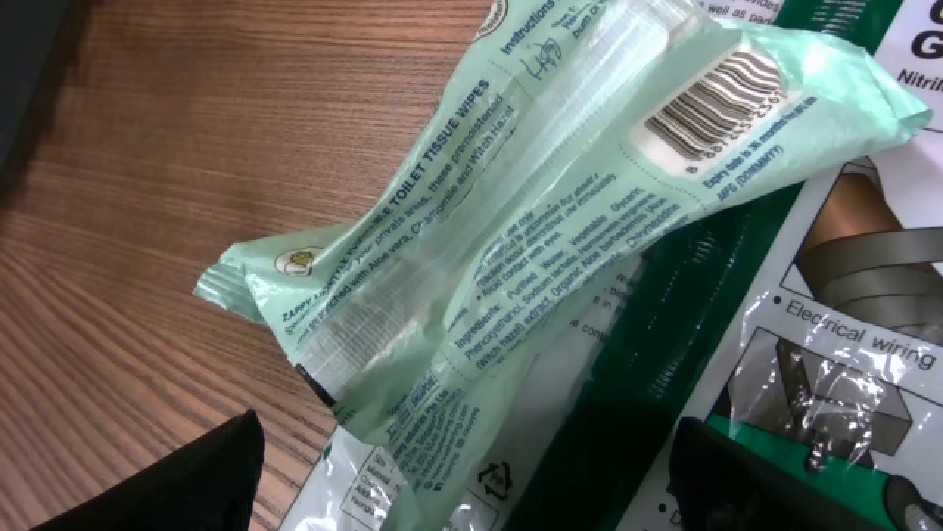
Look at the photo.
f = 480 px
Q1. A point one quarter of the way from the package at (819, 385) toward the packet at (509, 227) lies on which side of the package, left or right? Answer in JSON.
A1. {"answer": "left"}

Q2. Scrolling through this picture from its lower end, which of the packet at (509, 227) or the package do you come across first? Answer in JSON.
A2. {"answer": "the package"}

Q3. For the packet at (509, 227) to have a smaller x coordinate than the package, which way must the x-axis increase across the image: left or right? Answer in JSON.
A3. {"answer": "right"}

